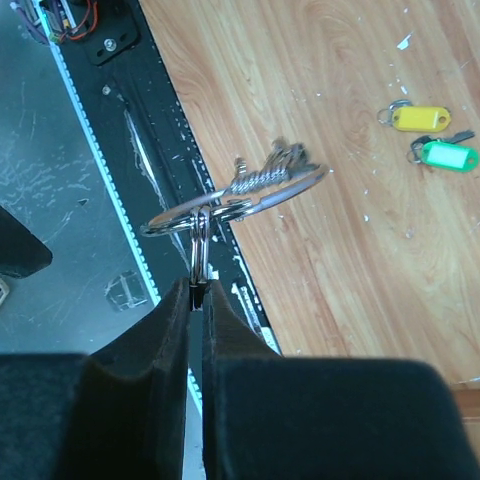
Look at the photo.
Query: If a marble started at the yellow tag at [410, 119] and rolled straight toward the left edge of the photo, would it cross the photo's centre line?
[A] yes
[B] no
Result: [A]
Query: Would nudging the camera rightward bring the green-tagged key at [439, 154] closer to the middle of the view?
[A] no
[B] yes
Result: [B]
